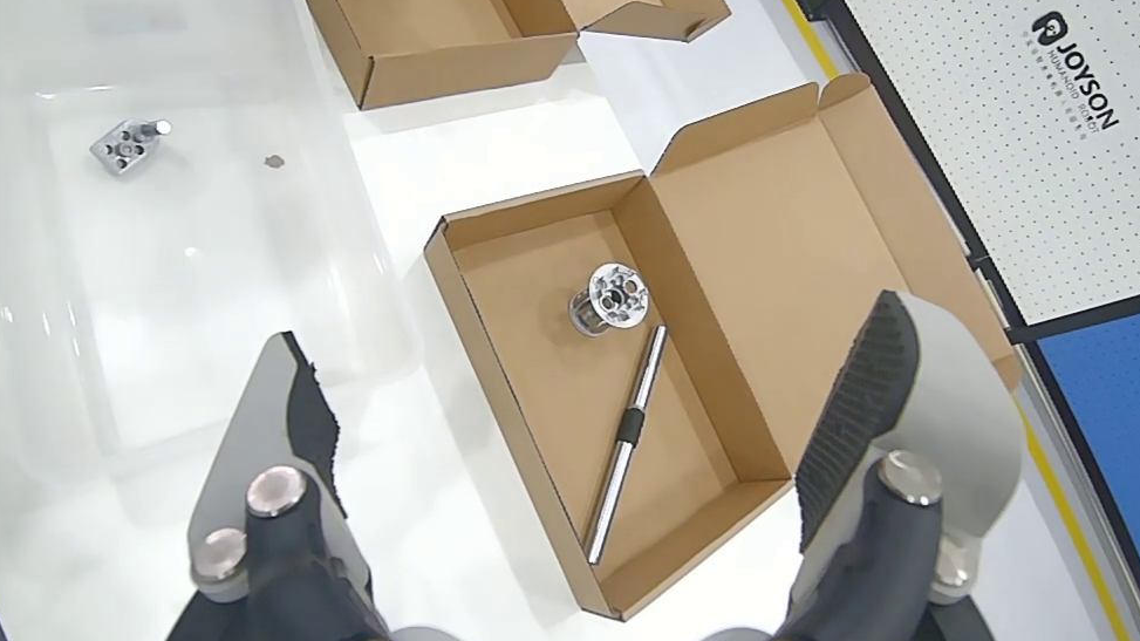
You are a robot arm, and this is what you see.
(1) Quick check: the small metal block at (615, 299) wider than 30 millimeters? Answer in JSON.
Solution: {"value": true}
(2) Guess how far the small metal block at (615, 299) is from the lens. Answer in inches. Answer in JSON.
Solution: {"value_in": 18.7}
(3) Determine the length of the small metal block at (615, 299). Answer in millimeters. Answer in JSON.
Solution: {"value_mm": 72}
